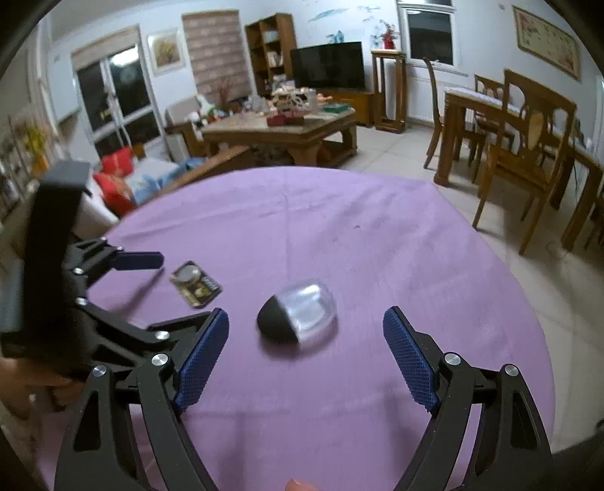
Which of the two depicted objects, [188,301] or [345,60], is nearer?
[188,301]

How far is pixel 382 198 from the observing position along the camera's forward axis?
0.25 metres

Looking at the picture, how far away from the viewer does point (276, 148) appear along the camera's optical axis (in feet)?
5.73

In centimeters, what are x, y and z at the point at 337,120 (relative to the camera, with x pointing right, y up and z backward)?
(26.1, 102.2, -157.1)

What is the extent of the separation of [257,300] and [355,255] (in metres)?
0.09

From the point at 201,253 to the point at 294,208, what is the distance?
111mm

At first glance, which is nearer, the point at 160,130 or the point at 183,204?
the point at 183,204

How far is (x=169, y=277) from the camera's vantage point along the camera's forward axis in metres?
0.20

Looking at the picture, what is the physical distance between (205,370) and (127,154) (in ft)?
9.75

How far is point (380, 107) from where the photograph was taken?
8.261 feet

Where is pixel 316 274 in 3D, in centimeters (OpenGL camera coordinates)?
(1.1, -1.7, -19.0)

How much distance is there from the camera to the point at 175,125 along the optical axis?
2433 mm

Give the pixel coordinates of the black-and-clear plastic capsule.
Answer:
(296,315)

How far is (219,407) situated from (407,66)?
3548 millimetres

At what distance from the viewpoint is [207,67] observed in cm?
261.1

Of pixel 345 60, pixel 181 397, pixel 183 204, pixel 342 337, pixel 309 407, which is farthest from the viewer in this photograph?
pixel 345 60

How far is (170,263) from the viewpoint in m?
0.22

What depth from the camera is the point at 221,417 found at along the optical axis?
0.12 meters
